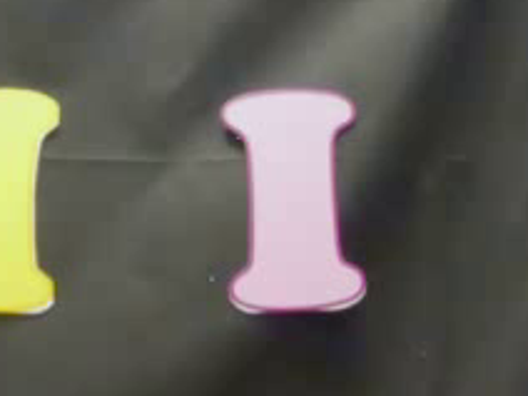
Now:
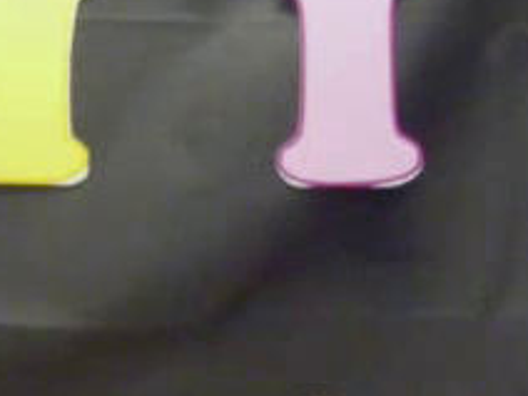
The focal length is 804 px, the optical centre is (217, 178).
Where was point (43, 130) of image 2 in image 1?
[10, 262]
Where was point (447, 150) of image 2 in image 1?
[387, 274]
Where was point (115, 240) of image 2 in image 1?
[81, 364]
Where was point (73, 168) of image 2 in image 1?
[39, 298]
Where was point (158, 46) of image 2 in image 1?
[116, 184]
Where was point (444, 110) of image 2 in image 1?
[383, 237]
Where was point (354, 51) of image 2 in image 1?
[299, 186]
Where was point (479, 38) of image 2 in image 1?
[414, 168]
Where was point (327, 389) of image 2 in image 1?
out of view
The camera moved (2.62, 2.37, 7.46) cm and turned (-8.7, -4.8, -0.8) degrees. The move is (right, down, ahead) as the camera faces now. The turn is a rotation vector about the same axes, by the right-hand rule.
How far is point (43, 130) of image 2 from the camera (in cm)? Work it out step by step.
In image 1: (10, 262)
Lens distortion: too large to triangulate
Depth ≈ 90.7 cm
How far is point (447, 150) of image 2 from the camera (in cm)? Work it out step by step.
In image 1: (387, 274)
Lens distortion: too large to triangulate
Depth ≈ 96.4 cm
